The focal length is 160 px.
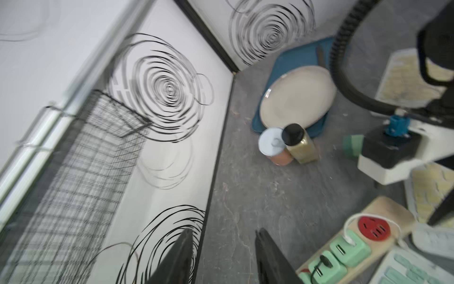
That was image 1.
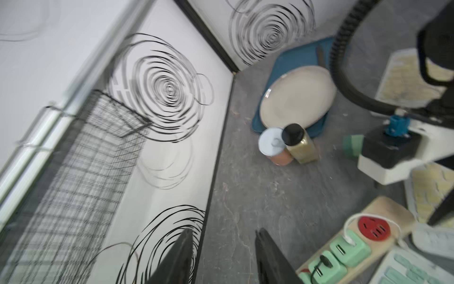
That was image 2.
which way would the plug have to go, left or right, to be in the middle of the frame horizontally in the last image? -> left
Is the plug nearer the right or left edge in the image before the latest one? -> right
